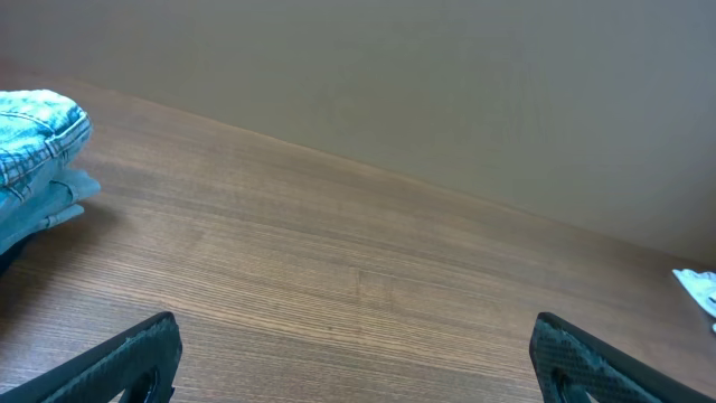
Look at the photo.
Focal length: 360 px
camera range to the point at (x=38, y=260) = 27 cm.
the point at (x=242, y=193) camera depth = 43 cm.
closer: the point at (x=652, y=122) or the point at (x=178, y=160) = The point at (x=178, y=160).
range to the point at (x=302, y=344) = 29 cm.
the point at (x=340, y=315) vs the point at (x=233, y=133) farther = The point at (x=233, y=133).
